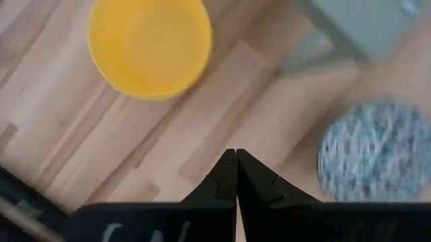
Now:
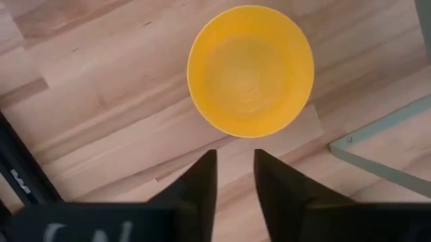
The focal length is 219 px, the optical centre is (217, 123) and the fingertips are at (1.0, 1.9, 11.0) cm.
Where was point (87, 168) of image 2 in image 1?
[78, 177]
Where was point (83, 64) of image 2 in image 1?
[33, 99]
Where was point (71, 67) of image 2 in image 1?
[26, 104]
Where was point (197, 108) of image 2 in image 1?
[134, 97]
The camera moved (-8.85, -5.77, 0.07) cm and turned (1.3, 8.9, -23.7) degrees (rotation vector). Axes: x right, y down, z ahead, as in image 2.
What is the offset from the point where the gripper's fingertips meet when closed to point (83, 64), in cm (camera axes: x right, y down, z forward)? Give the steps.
Match in image 1: (33, 99)
Lens distortion: small
Without the rotation = (33, 99) rotated by (-1.3, -8.9, 23.7) degrees = (-2, 10)
Parallax in x = -2 - 83 = -85 px
Pixels from centre = -2 - 217 = -219 px
Depth = (focal length · move right - pixels from centre · move ahead) / parallax = (219 · (-8.85) - (-219) · 0.07) / (-85) = (-1938.15 - (-15.33)) / (-85) = -1922.82 / (-85) = 22.6 cm
Right of the camera ≈ -14.0 cm
Down from the camera ≈ -6.1 cm
Offset = (right, down, depth) - fingertips = (-14.0, -6.1, 22.6) - (1.0, 1.9, 11.0) = (-15.0, -8.0, 11.6) cm
Between the fingers? no
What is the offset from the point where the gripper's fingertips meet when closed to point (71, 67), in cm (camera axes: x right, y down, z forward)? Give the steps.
Match in image 1: (26, 104)
Lens distortion: small
Without the rotation = (26, 104) rotated by (-1.3, -8.9, 23.7) degrees = (-13, 12)
Parallax in x = -13 - 71 = -84 px
Pixels from centre = -13 - 217 = -230 px
Depth = (focal length · move right - pixels from centre · move ahead) / parallax = (219 · (-8.85) - (-230) · 0.07) / (-84) = (-1938.15 - (-16.1)) / (-84) = -1922.05 / (-84) = 22.9 cm
Right of the camera ≈ -15.5 cm
Down from the camera ≈ -5.9 cm
Offset = (right, down, depth) - fingertips = (-15.5, -5.9, 22.9) - (1.0, 1.9, 11.0) = (-16.5, -7.8, 11.9) cm
Between the fingers? no
